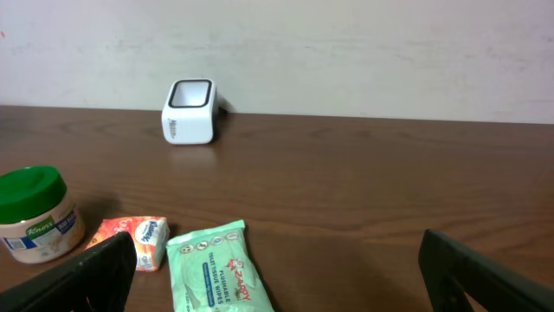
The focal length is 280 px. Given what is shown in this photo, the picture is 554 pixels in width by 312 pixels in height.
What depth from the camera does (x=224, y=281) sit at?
0.782ft

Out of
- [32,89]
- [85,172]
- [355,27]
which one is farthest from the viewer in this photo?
[32,89]

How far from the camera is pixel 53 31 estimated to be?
58.6 centimetres

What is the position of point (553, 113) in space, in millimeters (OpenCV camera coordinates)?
(540, -80, 539)

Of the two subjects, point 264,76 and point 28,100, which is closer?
point 264,76

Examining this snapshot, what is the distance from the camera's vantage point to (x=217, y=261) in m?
0.258

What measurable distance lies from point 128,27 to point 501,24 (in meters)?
0.690

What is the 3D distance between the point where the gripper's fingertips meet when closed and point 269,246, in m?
0.224

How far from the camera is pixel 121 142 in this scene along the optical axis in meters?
0.520

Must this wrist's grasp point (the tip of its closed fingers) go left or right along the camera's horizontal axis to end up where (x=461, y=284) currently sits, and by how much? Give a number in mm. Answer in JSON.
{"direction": "right", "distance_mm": 51}

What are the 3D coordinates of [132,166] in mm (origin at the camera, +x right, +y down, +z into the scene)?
(-228, 19, 448)

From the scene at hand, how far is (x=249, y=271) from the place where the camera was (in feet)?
0.830

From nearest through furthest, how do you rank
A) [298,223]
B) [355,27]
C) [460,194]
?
1. [298,223]
2. [460,194]
3. [355,27]

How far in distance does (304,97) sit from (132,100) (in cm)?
39.3

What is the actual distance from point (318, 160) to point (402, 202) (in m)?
0.141

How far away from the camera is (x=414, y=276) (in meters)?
0.274

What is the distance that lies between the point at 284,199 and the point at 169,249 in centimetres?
15.6

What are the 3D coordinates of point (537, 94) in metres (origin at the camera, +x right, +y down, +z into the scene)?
(0.497, -0.114, 0.525)

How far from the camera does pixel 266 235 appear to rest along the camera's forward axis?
12.69 inches

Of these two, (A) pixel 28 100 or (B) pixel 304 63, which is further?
(A) pixel 28 100

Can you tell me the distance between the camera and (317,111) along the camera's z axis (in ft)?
1.966

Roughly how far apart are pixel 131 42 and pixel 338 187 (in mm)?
510

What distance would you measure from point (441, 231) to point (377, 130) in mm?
261

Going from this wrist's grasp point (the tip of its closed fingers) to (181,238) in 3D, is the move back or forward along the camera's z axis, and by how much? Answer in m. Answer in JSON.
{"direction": "forward", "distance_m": 0.198}

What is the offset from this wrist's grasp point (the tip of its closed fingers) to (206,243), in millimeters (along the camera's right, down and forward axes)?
(-68, 55, 187)

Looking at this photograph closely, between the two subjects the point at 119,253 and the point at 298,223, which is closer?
the point at 119,253

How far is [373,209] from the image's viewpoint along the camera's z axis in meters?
0.356
